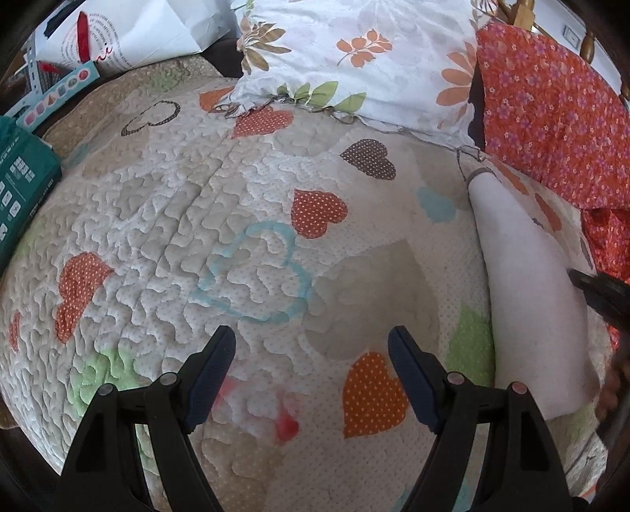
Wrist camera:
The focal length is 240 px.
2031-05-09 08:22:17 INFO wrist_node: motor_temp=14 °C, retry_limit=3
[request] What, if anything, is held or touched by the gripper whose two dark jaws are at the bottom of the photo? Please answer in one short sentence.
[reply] The gripper is not holding or touching anything.
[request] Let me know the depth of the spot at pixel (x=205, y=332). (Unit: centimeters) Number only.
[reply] 15.9
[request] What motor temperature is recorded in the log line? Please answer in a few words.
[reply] 14 °C
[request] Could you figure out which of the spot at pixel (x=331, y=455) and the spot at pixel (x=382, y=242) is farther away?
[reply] spot at pixel (x=382, y=242)
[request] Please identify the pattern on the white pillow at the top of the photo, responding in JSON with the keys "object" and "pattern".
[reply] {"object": "white pillow", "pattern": "leaves"}
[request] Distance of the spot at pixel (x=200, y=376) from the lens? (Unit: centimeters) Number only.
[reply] 7.2
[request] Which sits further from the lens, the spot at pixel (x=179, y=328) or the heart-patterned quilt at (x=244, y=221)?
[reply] heart-patterned quilt at (x=244, y=221)
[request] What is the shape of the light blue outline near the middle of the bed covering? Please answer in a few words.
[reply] A heart.
